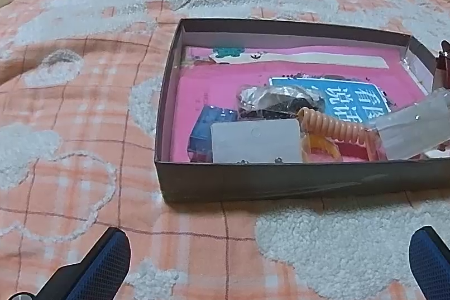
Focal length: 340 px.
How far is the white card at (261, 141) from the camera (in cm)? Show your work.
Actual span ~ 6.4 cm
Edges: (212, 144), (301, 140)
Span in pixels = sqrt((301 - 212)**2 + (144 - 140)**2) = 89 px
Depth = focal length * actual span / span in pixels = 340 * 6.4 / 89 = 24.4 cm
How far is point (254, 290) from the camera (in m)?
0.20
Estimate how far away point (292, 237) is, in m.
0.23
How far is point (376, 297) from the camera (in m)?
0.20
